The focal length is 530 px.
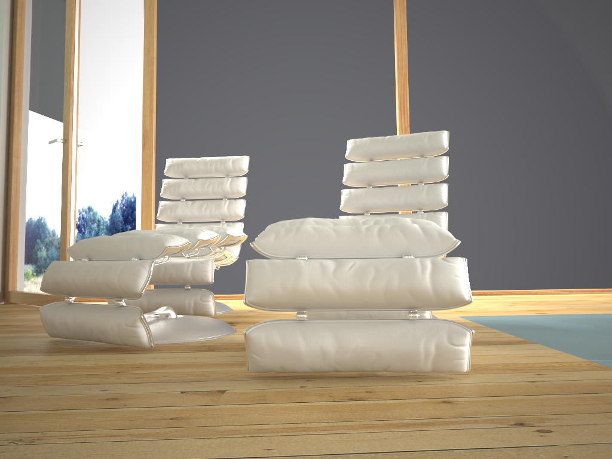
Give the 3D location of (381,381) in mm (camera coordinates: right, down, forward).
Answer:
(185, 411, 1295)

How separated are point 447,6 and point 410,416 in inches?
148

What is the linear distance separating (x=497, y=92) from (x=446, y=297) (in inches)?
125

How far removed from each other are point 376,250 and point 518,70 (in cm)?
324

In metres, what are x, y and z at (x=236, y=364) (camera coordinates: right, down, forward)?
(-0.20, 0.43, 1.51)

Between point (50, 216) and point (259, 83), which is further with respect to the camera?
point (259, 83)

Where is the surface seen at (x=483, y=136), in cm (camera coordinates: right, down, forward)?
(134, -58, 401)

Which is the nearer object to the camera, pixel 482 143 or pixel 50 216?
pixel 50 216

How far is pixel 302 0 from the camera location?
401 centimetres

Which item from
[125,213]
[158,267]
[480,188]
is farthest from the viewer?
[125,213]

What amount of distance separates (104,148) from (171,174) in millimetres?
25717

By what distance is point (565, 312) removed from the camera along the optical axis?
2750 mm

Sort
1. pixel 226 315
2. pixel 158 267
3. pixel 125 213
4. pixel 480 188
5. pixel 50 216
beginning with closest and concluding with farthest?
pixel 158 267 < pixel 226 315 < pixel 50 216 < pixel 480 188 < pixel 125 213

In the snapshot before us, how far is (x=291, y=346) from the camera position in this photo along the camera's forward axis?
129cm

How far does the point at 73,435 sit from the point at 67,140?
8.42 ft

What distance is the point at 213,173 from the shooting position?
11.4 feet

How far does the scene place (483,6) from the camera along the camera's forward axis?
4088 millimetres

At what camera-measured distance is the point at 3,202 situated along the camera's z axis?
369cm

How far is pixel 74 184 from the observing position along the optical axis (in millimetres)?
3160

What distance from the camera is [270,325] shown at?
1.34 m

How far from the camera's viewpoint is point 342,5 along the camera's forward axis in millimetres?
4021

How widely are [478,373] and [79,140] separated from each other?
2654 centimetres

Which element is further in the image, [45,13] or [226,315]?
[45,13]
